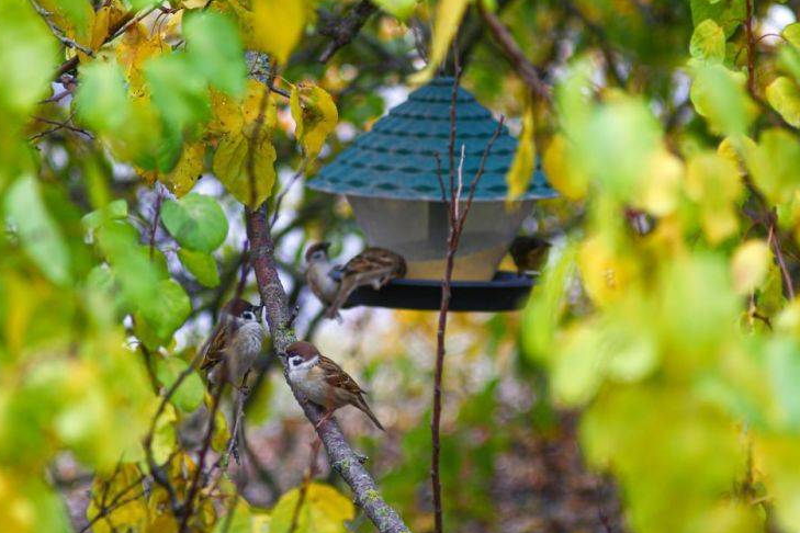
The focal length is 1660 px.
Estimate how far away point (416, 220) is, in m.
1.993
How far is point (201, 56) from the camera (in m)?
1.064
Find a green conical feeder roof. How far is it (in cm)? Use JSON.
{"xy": [418, 148], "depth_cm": 185.6}
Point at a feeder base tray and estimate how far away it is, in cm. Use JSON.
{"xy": [460, 295], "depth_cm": 183.1}
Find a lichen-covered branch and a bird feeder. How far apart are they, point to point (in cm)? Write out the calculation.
Lichen-covered branch: pixel (334, 432), depth ≈ 162.5 cm
Bird feeder: pixel (420, 207), depth ≈ 198.0 cm
Difference in the image plane ≈ 25.7 cm
Depth difference = 198.0 - 162.5 = 35.5 cm
Straight-line distance = sqrt(difference in the image plane^2 + depth difference^2) = sqrt(25.7^2 + 35.5^2) = 43.8 cm
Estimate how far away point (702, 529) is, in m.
0.970
